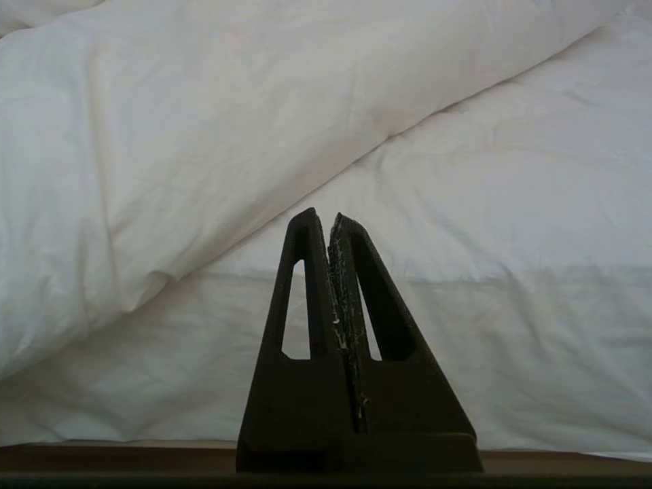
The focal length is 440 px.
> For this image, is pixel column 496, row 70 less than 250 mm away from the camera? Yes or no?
no
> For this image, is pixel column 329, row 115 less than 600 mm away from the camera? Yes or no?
yes
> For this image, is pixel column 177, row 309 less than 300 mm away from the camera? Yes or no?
no
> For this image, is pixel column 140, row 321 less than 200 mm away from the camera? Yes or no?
no
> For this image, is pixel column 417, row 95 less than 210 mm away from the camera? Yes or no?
no
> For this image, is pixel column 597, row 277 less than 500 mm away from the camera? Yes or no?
yes
